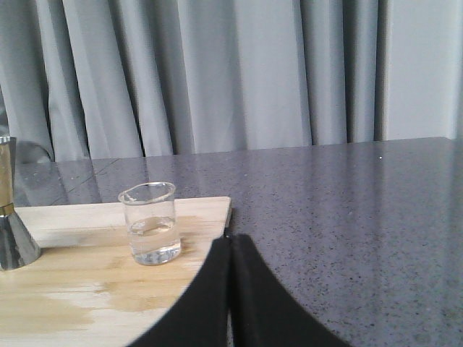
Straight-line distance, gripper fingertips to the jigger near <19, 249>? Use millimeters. roughly 285 millimetres
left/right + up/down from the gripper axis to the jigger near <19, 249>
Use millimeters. left by 191 millimetres; down by 112 millimetres
